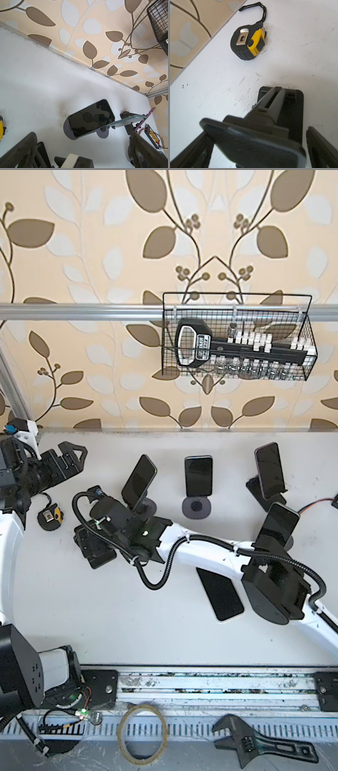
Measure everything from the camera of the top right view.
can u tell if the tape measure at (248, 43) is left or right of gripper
Left
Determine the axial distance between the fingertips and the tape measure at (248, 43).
0.132 metres
